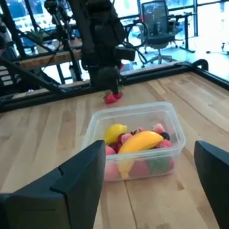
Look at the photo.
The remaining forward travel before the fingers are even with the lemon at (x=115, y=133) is 28.2 cm.
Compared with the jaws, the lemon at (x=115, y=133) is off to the left.
